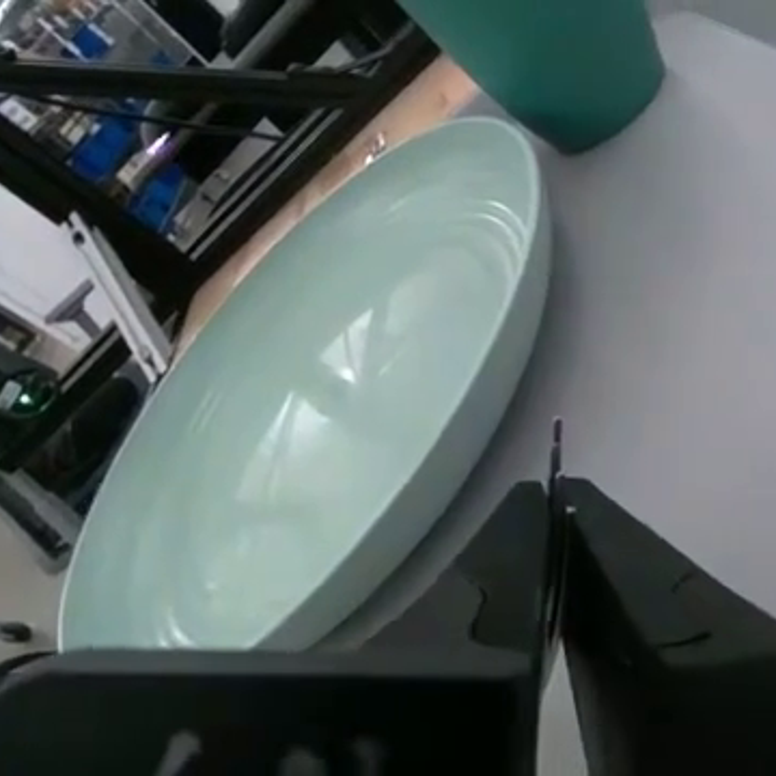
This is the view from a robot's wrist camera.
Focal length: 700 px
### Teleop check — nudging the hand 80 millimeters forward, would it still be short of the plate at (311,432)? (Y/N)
Y.

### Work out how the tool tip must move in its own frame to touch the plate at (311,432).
Left: 82 millimeters; down: 62 millimeters; forward: 173 millimeters.

